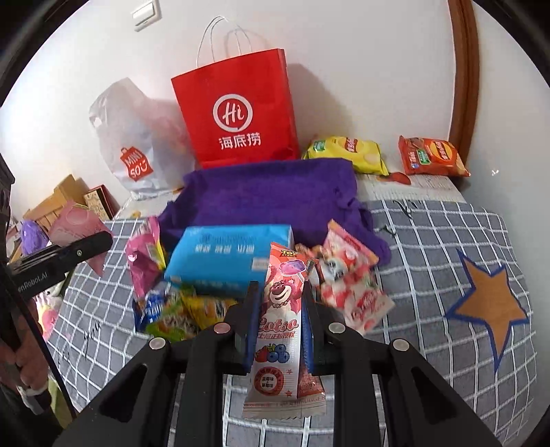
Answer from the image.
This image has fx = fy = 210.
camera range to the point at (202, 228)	279 mm
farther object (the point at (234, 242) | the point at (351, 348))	the point at (234, 242)
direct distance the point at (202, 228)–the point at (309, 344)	244 mm
